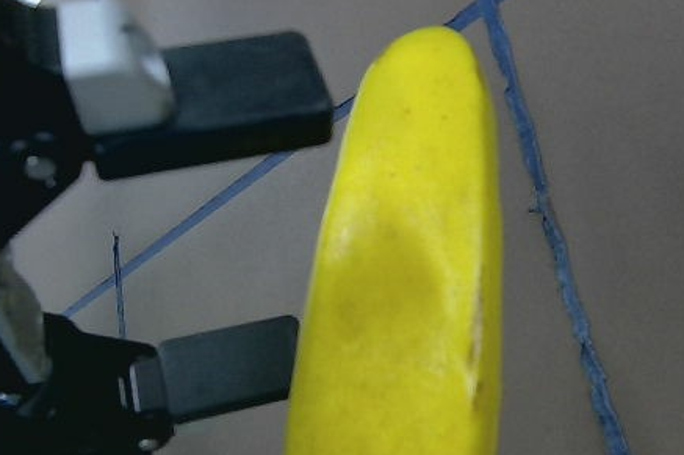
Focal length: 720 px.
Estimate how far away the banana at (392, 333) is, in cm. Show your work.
Physical size ≈ 3.5 cm
Endpoints: (303, 326), (499, 343)
Size in the image = √((499 - 303)² + (343 - 326)²) = 197 px
Depth = focal length × physical size / size in the image = 720 × 3.5 / 197 = 12.8 cm
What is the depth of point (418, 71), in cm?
15.2
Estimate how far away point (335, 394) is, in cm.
12.7
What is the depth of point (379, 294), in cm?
12.9
